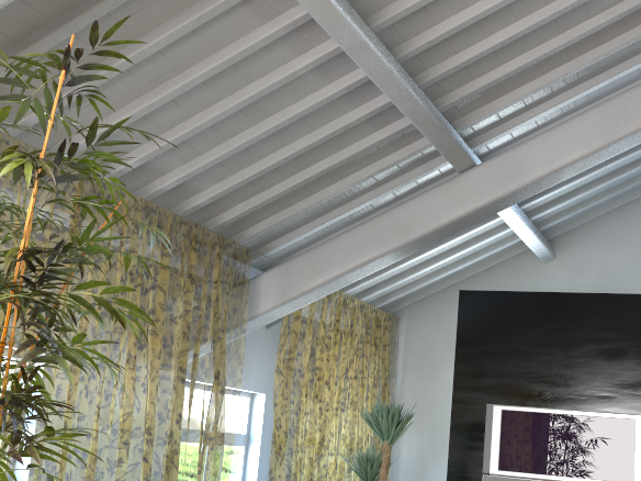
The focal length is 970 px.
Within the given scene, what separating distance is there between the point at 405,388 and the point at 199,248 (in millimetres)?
2643

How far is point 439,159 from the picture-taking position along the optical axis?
732 cm

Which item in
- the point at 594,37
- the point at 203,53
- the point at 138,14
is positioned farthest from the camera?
the point at 594,37

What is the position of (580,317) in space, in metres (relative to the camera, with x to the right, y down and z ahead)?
(2.16, 0.64, 8.04)

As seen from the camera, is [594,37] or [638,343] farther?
[638,343]

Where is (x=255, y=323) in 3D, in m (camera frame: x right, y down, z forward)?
(-0.51, 0.65, 7.57)

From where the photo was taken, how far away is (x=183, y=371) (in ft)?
45.0

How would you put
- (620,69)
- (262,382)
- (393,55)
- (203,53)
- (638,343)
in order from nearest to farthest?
(203,53)
(393,55)
(620,69)
(638,343)
(262,382)

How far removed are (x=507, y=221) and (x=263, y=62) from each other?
3626 millimetres

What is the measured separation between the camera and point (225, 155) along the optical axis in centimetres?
609

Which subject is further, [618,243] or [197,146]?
[618,243]

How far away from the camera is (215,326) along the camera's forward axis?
15.6 metres

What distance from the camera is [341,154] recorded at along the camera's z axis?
670 cm

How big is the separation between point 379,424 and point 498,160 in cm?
213

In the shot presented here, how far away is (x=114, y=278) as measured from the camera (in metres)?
10.3

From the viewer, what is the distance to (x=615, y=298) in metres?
7.96

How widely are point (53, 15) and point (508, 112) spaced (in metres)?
3.63

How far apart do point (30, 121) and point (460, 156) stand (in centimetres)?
302

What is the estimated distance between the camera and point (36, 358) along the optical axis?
3.32 m

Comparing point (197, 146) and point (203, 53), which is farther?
point (197, 146)

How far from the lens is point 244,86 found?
557cm

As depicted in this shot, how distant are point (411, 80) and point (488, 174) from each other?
4.42 ft

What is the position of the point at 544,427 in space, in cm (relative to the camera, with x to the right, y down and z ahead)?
(184, 153, 790)
